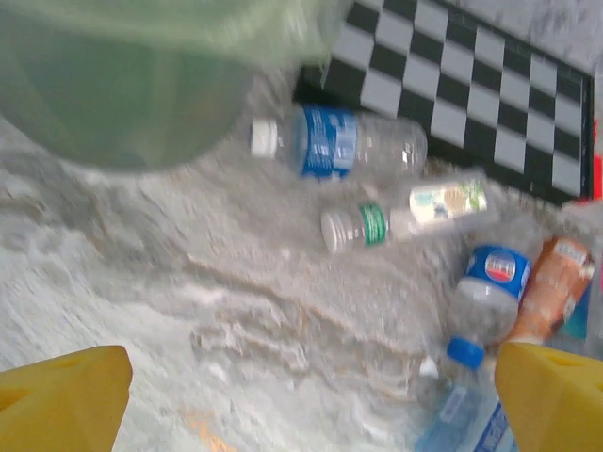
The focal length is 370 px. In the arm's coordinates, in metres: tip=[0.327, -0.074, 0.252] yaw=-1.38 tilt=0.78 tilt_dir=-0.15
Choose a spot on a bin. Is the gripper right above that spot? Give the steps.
Bin: pixel (111, 104)
Where the gripper would land: (224, 342)
Error right in the image ≈ -0.081 m
Error up in the image ≈ 0.131 m
Image right, in the arm's axes = (cos(yaw), sin(yaw)) = (cos(-1.38), sin(-1.38)) = (0.190, -0.982)
Image up, in the arm's axes = (-sin(yaw), cos(yaw)) = (0.982, 0.190)
Move = error right · image right + error up · image up = -0.081 · (0.190, -0.982) + 0.131 · (0.982, 0.190) = (0.113, 0.104) m
Goal = tip + move = (0.327, -0.074) + (0.113, 0.104) = (0.440, 0.030) m
Distance to move = √(0.113² + 0.104²) = 0.154 m
Lined up (within 0.02 m)? 0.154 ≥ 0.02, so no
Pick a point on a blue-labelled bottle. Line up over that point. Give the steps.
Blue-labelled bottle: pixel (323, 141)
Where the gripper would land: (224, 342)
Error right in the image ≈ 0.066 m
Error up in the image ≈ 0.162 m
Image right, in the arm's axes = (cos(yaw), sin(yaw)) = (cos(-1.38), sin(-1.38)) = (0.190, -0.982)
Image up, in the arm's axes = (-sin(yaw), cos(yaw)) = (0.982, 0.190)
Move = error right · image right + error up · image up = 0.066 · (0.190, -0.982) + 0.162 · (0.982, 0.190) = (0.172, -0.034) m
Goal = tip + move = (0.327, -0.074) + (0.172, -0.034) = (0.499, -0.108) m
Distance to move = √(0.172² + (-0.034)²) = 0.175 m
Lined up already (within 0.02 m)? 0.175 ≥ 0.02, so no
